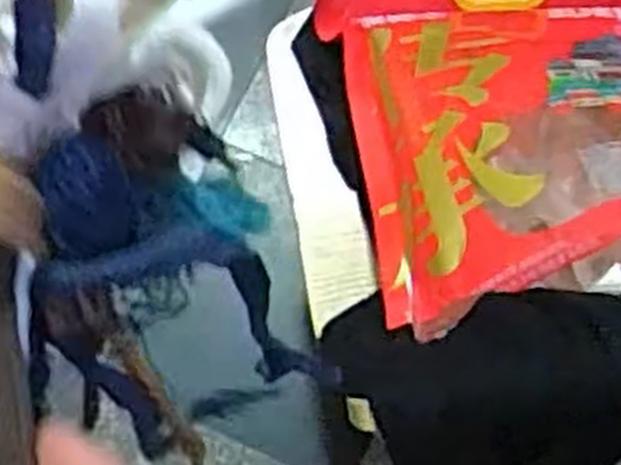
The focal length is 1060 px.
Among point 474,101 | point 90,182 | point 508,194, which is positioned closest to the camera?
point 90,182

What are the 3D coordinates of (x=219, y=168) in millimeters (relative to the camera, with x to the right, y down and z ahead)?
(-22, -16, 259)

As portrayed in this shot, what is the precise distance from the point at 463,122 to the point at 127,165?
0.471 m

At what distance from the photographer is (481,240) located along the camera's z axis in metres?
0.621

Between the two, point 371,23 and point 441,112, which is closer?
point 441,112

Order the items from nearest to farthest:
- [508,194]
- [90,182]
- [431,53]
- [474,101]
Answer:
1. [90,182]
2. [508,194]
3. [474,101]
4. [431,53]

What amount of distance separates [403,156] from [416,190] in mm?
38

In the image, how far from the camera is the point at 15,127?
0.750 feet

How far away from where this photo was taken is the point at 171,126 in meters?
0.241

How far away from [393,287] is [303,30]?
30.0cm

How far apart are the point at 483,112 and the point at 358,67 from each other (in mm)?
149

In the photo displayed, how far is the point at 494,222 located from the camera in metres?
0.626

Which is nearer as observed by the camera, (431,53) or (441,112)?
(441,112)

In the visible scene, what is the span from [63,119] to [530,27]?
59.9 cm

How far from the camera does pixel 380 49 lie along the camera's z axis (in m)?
0.797

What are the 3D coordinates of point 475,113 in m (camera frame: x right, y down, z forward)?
(0.106, -0.076, 0.686)

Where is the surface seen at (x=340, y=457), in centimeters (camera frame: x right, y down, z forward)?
(3.2, 23.8, 111.8)

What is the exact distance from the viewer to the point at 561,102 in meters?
0.680

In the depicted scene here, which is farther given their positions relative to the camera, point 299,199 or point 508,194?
point 299,199

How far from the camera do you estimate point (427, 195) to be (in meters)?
0.665

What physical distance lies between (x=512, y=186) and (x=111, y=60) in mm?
416

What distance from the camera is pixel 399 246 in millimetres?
673

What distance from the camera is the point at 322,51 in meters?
0.874
